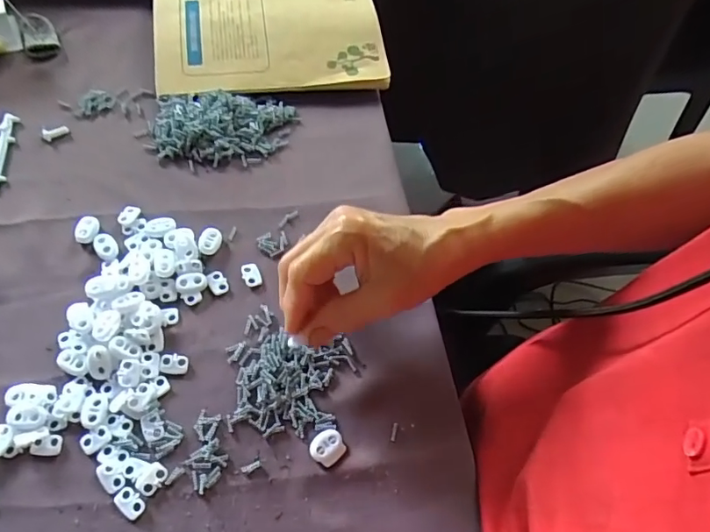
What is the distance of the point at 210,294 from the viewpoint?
1.212ft

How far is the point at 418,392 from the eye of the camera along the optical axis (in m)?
0.349

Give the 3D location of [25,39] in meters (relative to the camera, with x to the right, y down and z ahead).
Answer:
(-0.304, -0.207, 0.475)

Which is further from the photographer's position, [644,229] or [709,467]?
[644,229]

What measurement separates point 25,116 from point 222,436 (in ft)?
1.081

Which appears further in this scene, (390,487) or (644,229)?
(644,229)

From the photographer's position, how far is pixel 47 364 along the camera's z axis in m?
0.333

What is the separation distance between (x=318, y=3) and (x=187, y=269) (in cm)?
31.8

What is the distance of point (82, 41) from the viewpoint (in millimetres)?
486

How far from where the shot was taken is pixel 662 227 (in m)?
0.354

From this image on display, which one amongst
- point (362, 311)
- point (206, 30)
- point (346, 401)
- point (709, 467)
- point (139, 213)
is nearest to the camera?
point (709, 467)

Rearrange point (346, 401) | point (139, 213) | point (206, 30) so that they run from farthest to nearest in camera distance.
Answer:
point (206, 30), point (139, 213), point (346, 401)

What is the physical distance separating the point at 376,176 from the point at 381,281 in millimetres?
168

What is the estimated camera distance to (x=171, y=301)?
363 millimetres

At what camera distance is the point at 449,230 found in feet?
1.014

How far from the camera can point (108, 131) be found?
439mm

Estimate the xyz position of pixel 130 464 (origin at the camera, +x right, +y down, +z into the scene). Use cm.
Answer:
(-13.9, 12.3, 30.4)

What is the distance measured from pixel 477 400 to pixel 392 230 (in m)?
0.149

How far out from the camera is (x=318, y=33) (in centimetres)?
49.9

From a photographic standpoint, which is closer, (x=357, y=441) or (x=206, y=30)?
(x=357, y=441)

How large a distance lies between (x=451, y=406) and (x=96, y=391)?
0.771ft

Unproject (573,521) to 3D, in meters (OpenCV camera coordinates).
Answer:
(0.110, 0.131, 0.259)

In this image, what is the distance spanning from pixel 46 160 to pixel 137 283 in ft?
0.500
